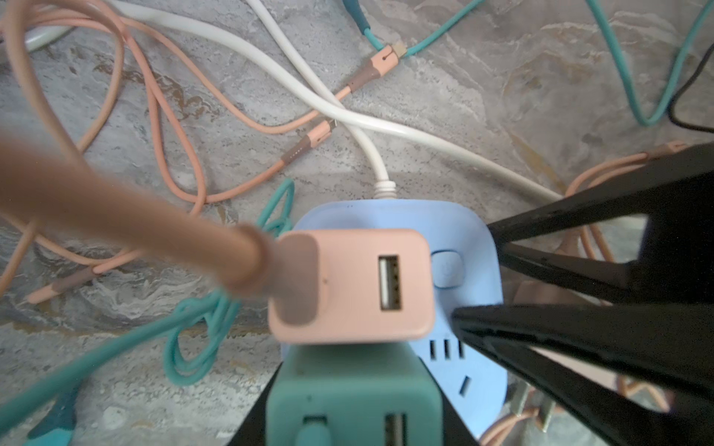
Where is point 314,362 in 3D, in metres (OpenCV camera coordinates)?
(-0.009, 0.032, 0.063)

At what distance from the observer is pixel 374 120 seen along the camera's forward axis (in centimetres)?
12.9

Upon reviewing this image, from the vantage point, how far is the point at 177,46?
0.143 metres

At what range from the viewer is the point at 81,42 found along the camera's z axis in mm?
139

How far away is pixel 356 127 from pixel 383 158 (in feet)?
0.073

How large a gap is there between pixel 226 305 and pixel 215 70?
123mm

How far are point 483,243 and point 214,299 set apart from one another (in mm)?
131

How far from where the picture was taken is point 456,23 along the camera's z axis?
0.160 m

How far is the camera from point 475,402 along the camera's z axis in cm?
10.6

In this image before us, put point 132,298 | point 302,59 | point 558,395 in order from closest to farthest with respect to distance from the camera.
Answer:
point 558,395
point 132,298
point 302,59

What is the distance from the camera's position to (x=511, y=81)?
158mm

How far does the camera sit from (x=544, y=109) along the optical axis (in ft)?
0.519

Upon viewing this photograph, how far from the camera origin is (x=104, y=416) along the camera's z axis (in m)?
0.121

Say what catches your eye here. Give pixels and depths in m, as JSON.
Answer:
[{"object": "blue socket", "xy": [463, 231], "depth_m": 0.111}, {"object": "pink plug", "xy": [348, 285], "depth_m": 0.059}]

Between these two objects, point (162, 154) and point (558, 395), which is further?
point (162, 154)

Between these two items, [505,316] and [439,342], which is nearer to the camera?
[505,316]

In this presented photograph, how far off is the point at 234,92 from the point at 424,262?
142 mm

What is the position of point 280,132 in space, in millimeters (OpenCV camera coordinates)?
(-40, -50, 141)
